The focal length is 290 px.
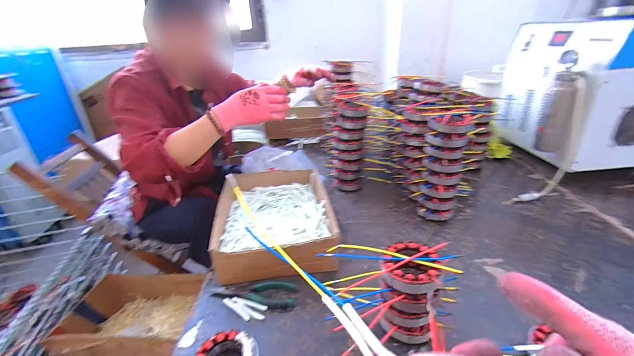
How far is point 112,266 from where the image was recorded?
1123mm

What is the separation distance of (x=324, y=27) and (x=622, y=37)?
1470 mm

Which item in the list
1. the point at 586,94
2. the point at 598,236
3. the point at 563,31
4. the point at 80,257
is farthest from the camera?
the point at 80,257

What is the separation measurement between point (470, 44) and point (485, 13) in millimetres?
153

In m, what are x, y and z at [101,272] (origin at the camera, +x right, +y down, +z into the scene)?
(-0.792, 0.348, 1.070)

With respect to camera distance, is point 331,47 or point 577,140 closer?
point 577,140

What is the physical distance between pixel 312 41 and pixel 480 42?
97.2 cm

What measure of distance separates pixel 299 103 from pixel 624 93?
120.6 cm

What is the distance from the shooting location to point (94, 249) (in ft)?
3.404

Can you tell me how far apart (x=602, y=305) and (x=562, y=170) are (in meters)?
0.417

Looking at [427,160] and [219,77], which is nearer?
[427,160]

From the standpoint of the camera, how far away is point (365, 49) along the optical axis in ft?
6.008

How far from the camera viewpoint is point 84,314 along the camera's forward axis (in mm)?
918

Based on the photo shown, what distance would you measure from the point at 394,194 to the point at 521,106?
533mm

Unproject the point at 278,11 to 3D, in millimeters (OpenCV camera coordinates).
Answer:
(-237, -1021, 1781)

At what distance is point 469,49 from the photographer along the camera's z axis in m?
1.471

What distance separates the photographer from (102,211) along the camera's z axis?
0.916m

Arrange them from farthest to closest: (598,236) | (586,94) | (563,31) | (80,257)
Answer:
(80,257)
(563,31)
(586,94)
(598,236)

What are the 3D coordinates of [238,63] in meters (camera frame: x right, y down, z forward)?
(-0.522, -0.756, 1.930)

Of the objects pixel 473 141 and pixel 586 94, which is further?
pixel 473 141

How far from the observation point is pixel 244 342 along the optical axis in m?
0.417

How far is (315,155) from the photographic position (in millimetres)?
1124

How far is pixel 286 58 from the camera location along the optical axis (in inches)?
76.60
